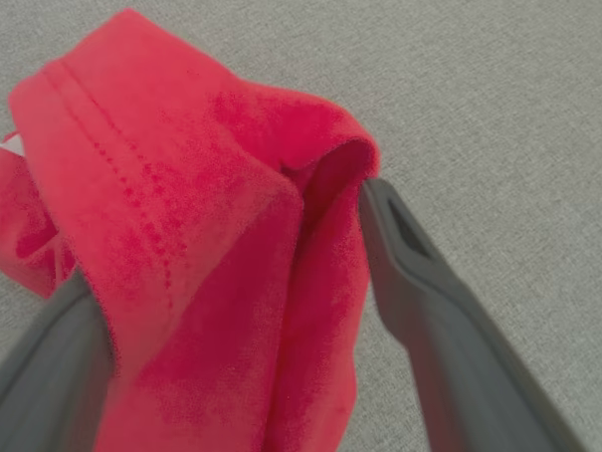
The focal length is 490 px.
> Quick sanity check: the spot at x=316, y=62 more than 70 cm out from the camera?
no
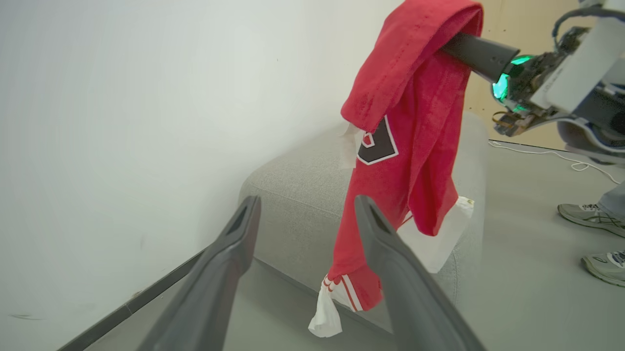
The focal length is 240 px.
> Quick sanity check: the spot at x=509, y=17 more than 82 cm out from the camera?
yes
